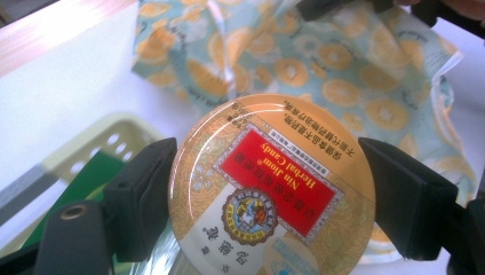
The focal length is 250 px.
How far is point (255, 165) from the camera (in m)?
0.072
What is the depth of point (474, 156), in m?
0.324
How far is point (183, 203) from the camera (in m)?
0.071
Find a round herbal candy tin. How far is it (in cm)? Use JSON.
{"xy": [271, 201], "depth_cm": 7.0}
